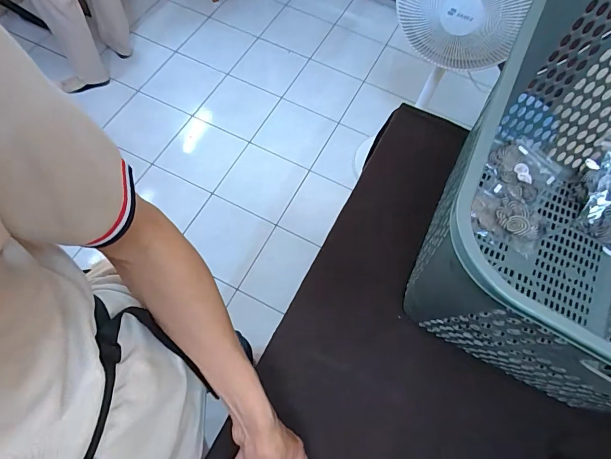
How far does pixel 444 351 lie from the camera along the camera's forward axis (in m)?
0.594

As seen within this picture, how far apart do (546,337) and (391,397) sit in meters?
0.284

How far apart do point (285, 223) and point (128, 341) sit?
1210 mm

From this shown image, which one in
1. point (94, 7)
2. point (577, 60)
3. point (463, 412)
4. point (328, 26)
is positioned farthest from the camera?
point (328, 26)

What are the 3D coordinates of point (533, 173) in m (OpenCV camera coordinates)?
(0.461, -0.114, 0.762)

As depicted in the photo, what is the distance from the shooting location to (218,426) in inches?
21.41

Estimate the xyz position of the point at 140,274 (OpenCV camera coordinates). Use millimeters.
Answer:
(-160, 44, 366)

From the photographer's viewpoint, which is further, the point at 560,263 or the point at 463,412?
the point at 560,263

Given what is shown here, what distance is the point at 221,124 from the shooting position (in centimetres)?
183.3

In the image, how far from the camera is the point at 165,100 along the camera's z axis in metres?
1.846

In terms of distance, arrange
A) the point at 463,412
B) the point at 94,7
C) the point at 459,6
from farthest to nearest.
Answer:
the point at 94,7, the point at 459,6, the point at 463,412

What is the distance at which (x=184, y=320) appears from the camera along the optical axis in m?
0.390

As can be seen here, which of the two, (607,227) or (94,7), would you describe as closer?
(607,227)

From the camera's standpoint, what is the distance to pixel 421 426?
556 mm

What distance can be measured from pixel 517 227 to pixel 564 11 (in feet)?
1.160

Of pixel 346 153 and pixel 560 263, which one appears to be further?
pixel 346 153

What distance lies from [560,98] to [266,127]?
138.5 cm

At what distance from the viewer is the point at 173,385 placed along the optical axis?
1.300 ft

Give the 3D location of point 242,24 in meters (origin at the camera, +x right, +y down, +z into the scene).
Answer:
(-0.344, -1.111, 2.047)

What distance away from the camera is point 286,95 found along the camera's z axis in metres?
1.860

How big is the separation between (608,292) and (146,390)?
76.2cm

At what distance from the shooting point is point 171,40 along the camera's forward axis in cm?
201.9
